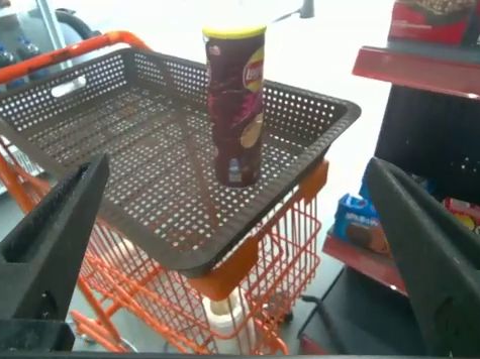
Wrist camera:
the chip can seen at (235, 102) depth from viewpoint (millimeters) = 381
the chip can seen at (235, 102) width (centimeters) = 6.5
